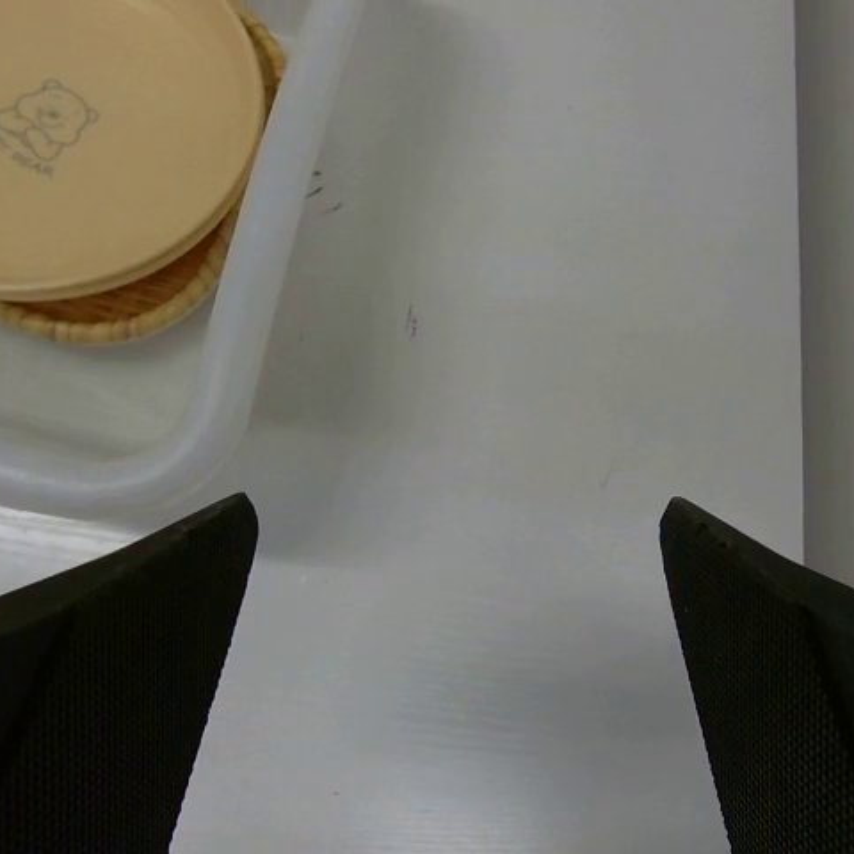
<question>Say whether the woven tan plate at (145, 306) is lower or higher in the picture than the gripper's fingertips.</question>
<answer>In the picture, the woven tan plate at (145, 306) appears higher than the gripper's fingertips.</answer>
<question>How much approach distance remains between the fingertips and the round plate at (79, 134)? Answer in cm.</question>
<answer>Roughly 22.6 cm.</answer>
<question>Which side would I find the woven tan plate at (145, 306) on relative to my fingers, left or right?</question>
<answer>That's left.</answer>
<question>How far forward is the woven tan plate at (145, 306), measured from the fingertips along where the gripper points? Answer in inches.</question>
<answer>Around 6.3 in forward.</answer>
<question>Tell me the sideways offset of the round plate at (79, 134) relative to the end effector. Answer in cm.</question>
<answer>Approximately 18.3 cm to the left.</answer>
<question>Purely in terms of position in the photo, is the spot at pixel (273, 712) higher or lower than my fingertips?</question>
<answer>The spot at pixel (273, 712) is lower in the photo.</answer>
